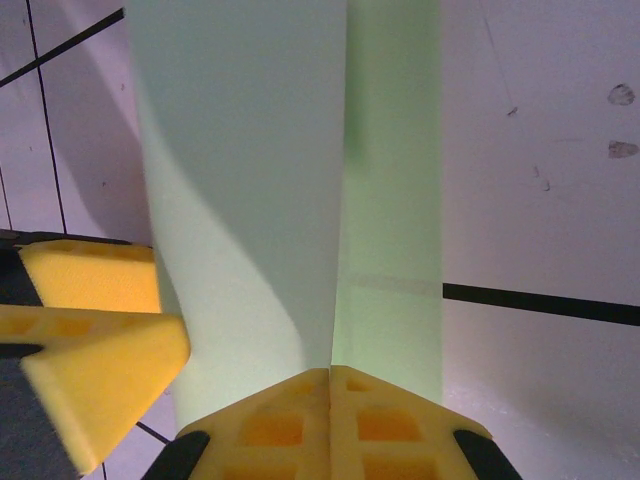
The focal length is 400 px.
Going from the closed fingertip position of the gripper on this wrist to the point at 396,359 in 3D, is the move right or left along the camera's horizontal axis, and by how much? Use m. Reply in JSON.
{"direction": "right", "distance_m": 0.019}

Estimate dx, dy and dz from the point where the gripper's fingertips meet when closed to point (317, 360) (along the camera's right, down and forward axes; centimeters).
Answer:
(-0.3, 0.2, 3.0)

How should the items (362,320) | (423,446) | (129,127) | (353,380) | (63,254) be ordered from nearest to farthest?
(423,446) → (353,380) → (362,320) → (63,254) → (129,127)

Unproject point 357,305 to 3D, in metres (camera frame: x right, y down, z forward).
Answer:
(0.011, 0.018, 0.115)

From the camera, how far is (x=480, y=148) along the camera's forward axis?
0.287 ft

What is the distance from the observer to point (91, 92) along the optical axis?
188mm

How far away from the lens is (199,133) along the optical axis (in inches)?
5.10

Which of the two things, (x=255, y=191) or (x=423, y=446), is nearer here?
(x=423, y=446)

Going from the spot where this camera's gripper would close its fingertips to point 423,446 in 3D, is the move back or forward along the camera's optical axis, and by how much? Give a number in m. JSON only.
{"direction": "back", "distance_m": 0.034}

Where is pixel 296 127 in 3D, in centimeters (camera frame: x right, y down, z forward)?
(-0.7, -3.4, 11.4)

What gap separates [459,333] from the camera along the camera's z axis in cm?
9.8

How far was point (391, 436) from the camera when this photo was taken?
0.236ft

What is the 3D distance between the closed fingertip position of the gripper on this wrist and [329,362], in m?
0.027

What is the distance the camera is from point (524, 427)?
0.092 meters

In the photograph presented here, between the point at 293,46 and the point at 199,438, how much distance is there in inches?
3.91

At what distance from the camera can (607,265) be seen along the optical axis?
77 mm

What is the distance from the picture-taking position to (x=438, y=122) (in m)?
0.092

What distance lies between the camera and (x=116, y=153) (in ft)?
0.601

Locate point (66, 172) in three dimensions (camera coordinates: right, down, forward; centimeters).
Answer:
(-14.2, -4.0, 22.0)

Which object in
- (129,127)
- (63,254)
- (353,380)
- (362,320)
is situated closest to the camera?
(353,380)

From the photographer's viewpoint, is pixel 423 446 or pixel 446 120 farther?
pixel 446 120

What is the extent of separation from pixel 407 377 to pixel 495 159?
0.202 feet

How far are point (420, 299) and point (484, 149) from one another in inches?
1.57

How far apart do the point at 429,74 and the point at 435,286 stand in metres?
0.051

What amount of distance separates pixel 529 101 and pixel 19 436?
13.3cm

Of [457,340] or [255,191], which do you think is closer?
[457,340]
